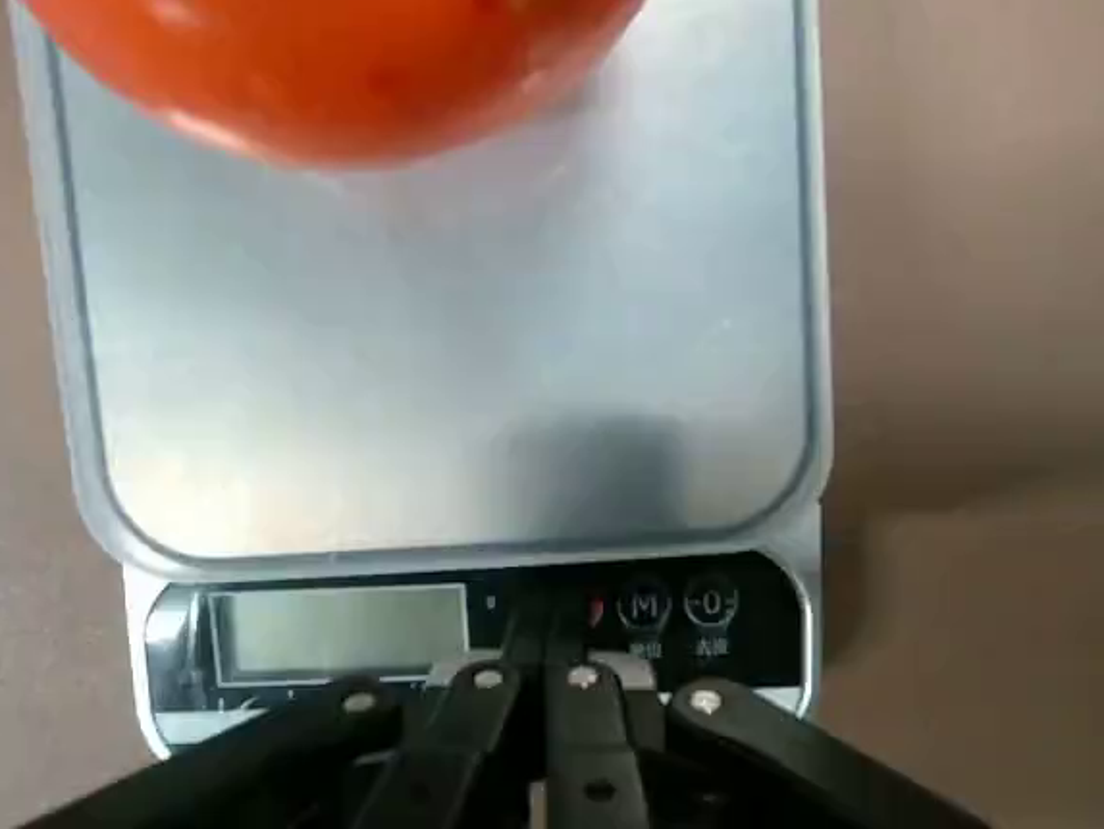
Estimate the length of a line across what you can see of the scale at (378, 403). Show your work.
Real span ≈ 14.4 cm
Edges: (56, 353), (827, 303)
Span in the image = sqrt((827 - 56)^2 + (353 - 303)^2) = 773 px
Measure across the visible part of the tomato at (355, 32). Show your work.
Real span ≈ 6.7 cm
Edges: (51, 32), (621, 32)
Span in the image = 621 - 51 = 570 px
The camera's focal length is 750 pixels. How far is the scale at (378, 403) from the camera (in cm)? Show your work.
Distance from the camera = focal length * real span / span in the image = 750 * 14.4 / 773 = 14.0 cm
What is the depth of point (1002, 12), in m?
0.171
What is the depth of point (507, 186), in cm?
13.9
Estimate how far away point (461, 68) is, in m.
0.085
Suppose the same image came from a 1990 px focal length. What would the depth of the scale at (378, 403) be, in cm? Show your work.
Distance from the camera = focal length * real span / span in the image = 1990 * 14.4 / 773 = 37.1 cm
